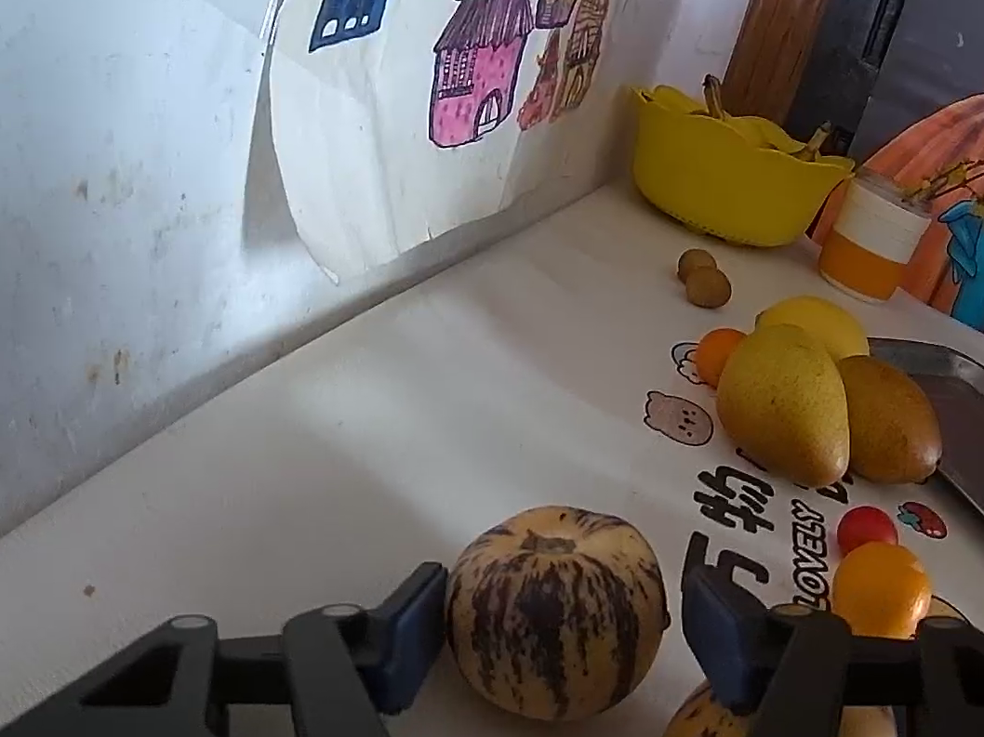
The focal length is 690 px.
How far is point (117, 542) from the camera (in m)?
0.12
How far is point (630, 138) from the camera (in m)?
0.62
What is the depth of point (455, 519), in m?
0.20
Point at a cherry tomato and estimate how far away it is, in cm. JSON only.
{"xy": [864, 524], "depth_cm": 23.8}
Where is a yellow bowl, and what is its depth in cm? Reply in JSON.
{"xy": [735, 180], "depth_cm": 50.3}
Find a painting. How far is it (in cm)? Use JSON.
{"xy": [481, 46], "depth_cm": 26.2}
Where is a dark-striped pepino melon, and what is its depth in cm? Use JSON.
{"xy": [559, 616], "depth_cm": 12.7}
